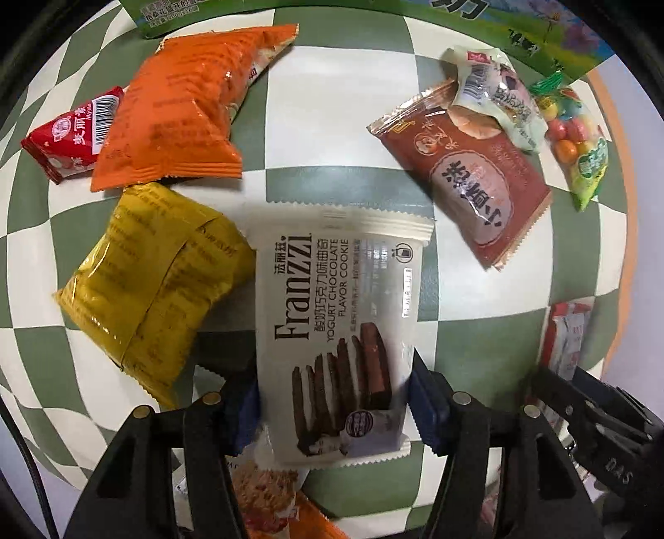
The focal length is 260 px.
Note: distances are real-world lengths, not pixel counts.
how far is it pixel x=222, y=423 to pixel x=283, y=401
Roughly is fine.
Answer:
about 23mm
Need to know the nearer one: pixel x=301, y=127 or pixel x=222, y=423.
Answer:
pixel x=222, y=423
How far is pixel x=276, y=318 from me, looking through this camera? Roughly is fine.
Answer:
about 79mm
I'm wondering how far pixel x=301, y=127 is from pixel x=395, y=282. Roughly is fine.
Answer:
about 98mm
Tell me the distance from the camera to pixel x=283, y=401. Roughly is fine.
Answer:
about 80mm
Quick one: depth of pixel x=370, y=279? Roughly is fine.
Answer:
about 82mm
